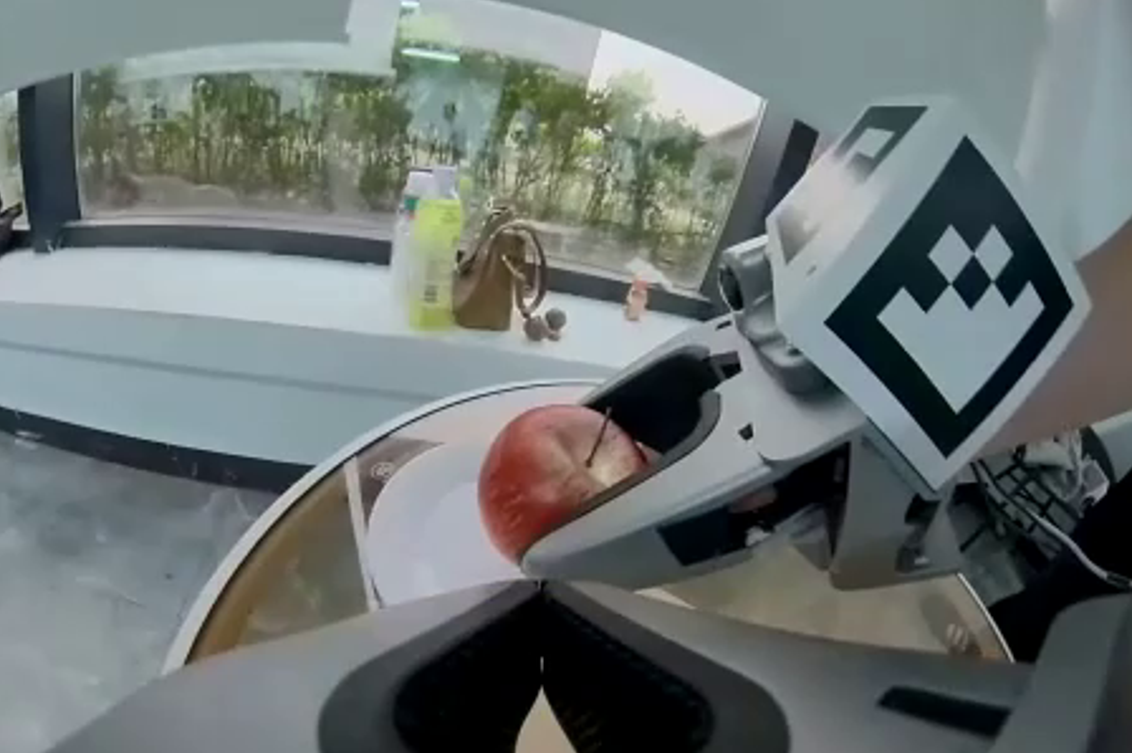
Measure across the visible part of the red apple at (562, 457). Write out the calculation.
Physical size ≈ 7.2 cm
Opposite edges: (480, 516), (612, 422)
Size in the image = sqrt((612 - 480)^2 + (516 - 422)^2) = 162 px
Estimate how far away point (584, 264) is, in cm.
86.9
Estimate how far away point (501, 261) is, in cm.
53.4
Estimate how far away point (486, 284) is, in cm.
55.0
